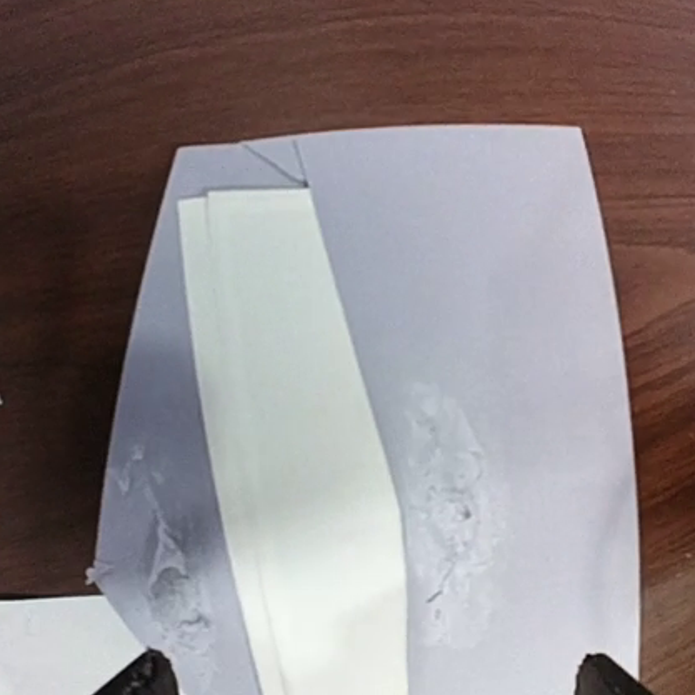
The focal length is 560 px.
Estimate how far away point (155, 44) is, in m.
0.136
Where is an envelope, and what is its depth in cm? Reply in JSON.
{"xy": [464, 239], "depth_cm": 15.8}
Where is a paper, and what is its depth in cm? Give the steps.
Location: (309, 505)
Edge pixels: (220, 504), (388, 467)
Size in the image = sqrt((388 - 220)^2 + (504 - 467)^2) = 172 px
True size: about 4.8 cm
Distance = focal length * true size / size in the image = 560 * 4.8 / 172 = 15.6 cm
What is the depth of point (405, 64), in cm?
15.1
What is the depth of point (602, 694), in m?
0.079
